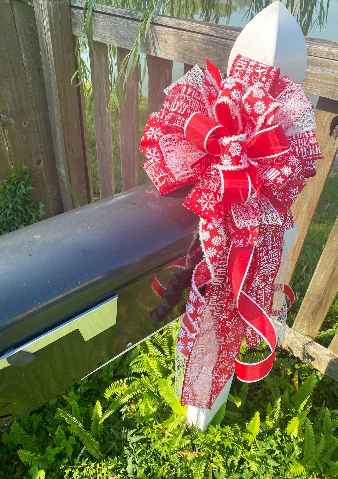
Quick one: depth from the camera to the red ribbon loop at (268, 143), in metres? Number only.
0.768
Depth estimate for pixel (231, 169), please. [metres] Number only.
0.772
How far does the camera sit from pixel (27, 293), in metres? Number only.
0.746
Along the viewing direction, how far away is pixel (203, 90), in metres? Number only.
0.846
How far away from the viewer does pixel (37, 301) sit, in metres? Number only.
0.751
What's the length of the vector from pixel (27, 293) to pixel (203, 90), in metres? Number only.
0.508
